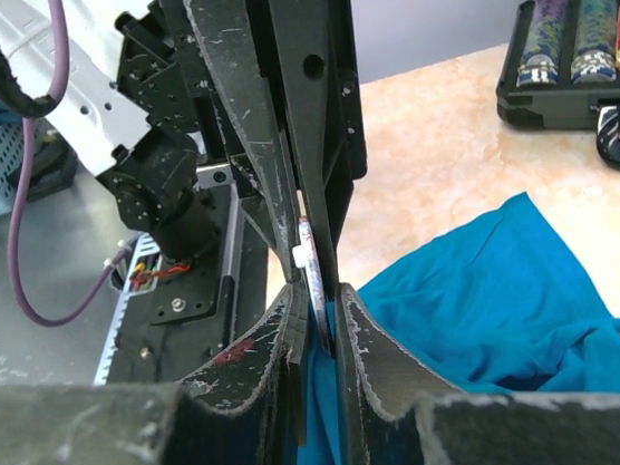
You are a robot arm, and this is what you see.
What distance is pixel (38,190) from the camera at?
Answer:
721 mm
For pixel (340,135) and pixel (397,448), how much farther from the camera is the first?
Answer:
154 mm
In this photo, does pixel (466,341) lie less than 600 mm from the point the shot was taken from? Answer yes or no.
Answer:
Yes
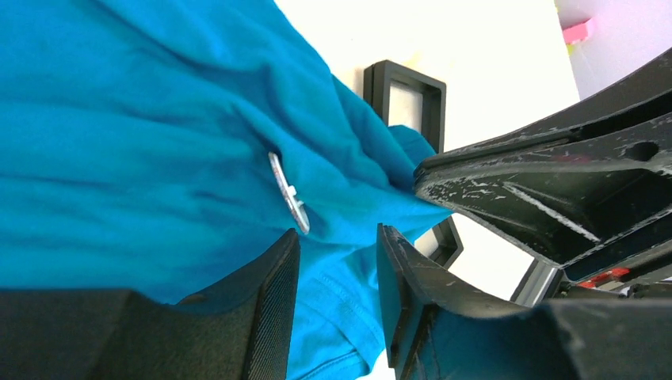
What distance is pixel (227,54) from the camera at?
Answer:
162 mm
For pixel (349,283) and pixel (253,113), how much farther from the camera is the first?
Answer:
73 mm
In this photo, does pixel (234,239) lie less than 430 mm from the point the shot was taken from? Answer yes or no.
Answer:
Yes
